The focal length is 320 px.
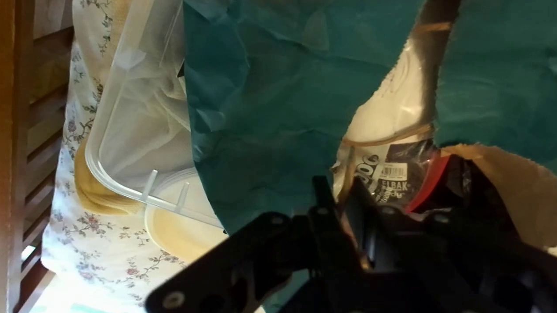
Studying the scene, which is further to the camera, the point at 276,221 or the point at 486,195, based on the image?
the point at 486,195

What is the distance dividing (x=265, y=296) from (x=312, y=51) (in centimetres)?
14.0

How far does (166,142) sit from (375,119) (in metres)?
0.342

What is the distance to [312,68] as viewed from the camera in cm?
20.4

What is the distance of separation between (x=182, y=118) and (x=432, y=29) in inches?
13.74

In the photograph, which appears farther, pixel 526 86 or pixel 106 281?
pixel 106 281

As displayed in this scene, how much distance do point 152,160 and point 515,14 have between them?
0.450m

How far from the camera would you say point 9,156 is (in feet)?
1.372

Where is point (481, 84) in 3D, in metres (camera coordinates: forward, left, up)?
(0.208, -0.131, 0.046)

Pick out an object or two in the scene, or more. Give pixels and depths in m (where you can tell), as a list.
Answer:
- plastic-wrapped pack (395, 172): 0.276 m
- tan cord (349, 170)

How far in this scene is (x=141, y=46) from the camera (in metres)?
0.204

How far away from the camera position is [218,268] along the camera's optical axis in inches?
3.72

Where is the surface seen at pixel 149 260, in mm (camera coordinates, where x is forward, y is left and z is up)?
(667, 267, -215)

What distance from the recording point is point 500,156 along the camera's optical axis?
21.9cm

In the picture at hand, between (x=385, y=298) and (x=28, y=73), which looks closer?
(x=385, y=298)

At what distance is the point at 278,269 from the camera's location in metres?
0.122

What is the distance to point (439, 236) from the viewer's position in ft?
0.375

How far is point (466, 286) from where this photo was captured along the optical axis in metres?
0.078
